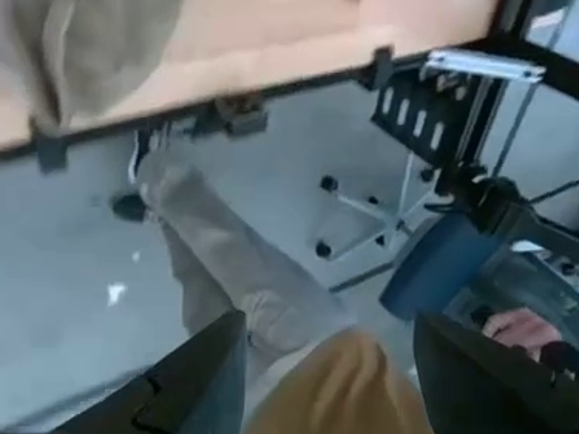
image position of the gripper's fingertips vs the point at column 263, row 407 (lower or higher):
higher
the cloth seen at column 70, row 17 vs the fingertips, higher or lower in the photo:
higher
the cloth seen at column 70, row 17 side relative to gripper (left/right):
left
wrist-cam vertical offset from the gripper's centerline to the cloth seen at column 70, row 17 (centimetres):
up: 9
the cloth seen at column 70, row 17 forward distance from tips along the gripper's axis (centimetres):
34
